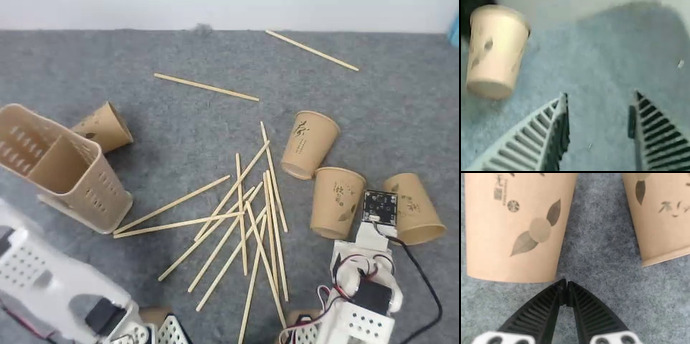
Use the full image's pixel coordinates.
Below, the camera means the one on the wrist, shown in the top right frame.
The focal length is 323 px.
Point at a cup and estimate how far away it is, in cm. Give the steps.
Location: (493, 52)
Edge pixels: (469, 50), (523, 53)
Apparent size = √((523 − 469)² + (53 − 50)²) = 54 px
Real size ≈ 5.8 cm
Distance = focal length × real size ÷ apparent size = 323 × 5.8 ÷ 54 = 34.7 cm
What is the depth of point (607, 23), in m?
0.497
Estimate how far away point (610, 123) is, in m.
0.403
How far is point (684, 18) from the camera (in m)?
0.542
